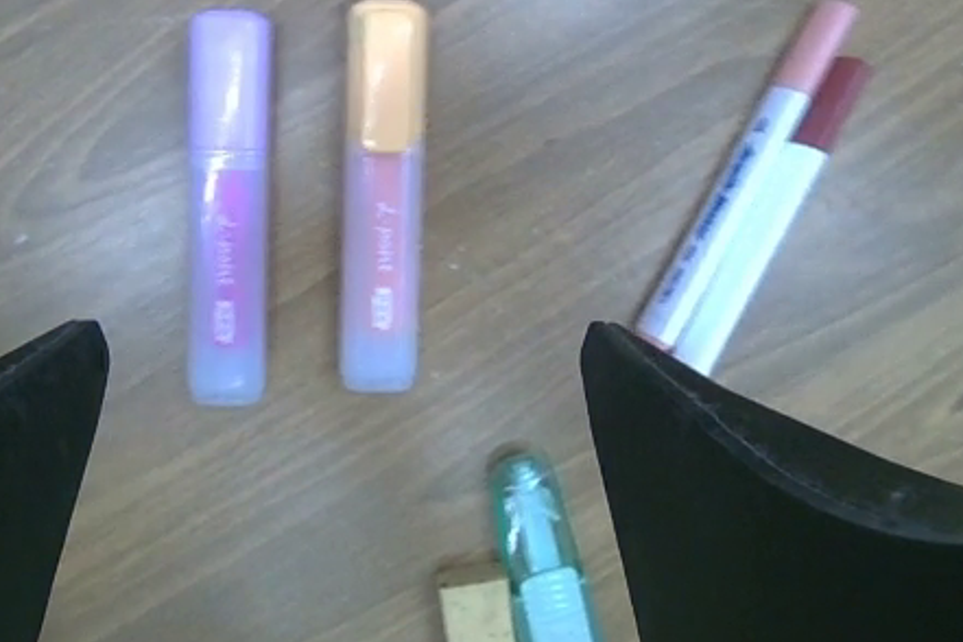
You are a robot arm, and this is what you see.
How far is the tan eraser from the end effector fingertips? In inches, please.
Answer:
6.4
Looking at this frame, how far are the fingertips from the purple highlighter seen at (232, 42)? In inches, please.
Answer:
4.9
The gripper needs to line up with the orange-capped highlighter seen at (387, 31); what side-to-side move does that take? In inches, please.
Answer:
right 0.4
